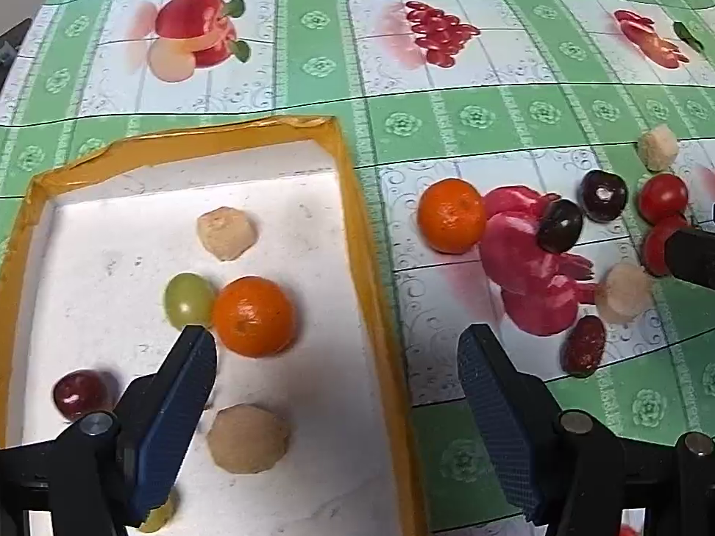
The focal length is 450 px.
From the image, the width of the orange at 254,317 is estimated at 3.5 cm.
